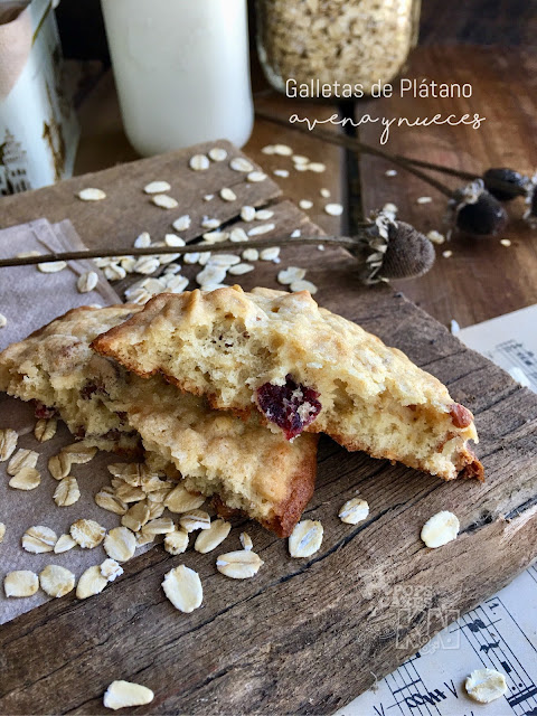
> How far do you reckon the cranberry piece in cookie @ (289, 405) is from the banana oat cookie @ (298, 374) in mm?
7
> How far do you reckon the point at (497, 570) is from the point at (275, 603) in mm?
49
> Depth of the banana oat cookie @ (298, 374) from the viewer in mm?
222
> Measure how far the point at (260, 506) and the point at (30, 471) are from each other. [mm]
51
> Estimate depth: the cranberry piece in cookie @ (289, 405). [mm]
220
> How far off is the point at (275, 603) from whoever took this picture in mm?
211
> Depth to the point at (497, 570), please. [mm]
224
